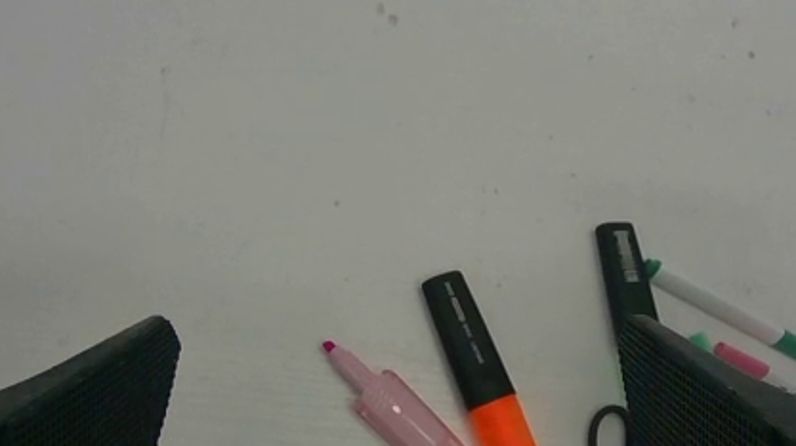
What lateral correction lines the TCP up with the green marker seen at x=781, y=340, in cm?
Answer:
21.9 centimetres right
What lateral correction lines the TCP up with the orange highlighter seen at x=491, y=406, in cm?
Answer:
4.0 centimetres right
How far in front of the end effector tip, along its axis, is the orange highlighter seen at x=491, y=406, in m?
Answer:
0.108 metres
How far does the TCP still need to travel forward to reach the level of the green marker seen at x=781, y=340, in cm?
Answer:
16.9 centimetres
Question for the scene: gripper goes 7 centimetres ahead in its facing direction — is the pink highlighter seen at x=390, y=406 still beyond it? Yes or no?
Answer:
yes
